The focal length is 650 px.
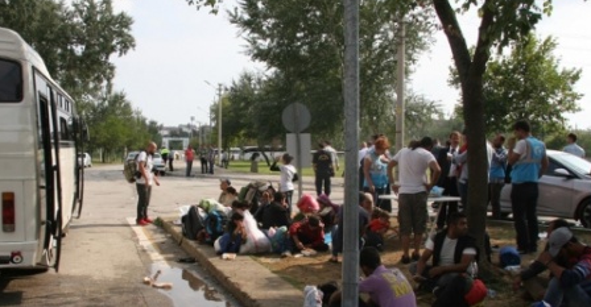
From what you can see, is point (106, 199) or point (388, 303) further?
point (106, 199)

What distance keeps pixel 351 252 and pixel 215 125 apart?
7238cm

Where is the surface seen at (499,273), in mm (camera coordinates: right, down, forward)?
(2437, 1438, 7919)

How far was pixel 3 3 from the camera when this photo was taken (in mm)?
31192

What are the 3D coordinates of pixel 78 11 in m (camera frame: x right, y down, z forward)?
(-11.58, -7.60, 33.86)

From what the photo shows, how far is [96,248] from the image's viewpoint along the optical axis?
11.5m

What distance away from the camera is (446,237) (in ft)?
22.8

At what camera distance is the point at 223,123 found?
7051cm

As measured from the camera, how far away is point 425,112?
113 feet

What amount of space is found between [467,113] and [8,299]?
596cm

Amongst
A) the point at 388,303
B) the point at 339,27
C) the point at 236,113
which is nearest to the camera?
the point at 388,303

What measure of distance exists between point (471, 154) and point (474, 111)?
53cm

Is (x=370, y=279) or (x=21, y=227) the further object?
(x=21, y=227)

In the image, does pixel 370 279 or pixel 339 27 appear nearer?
pixel 370 279

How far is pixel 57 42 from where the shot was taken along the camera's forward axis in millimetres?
33077

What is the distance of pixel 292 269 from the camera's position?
30.1ft

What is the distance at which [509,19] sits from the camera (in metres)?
6.33

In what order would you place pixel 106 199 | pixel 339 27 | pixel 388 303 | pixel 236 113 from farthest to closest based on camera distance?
pixel 236 113 → pixel 339 27 → pixel 106 199 → pixel 388 303

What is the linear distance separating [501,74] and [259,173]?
20.3m

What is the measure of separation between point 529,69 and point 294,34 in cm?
972

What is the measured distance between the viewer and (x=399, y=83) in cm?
1967

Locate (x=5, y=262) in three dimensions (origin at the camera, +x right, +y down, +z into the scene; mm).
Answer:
(-3046, 1153, 6660)

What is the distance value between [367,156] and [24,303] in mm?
6928
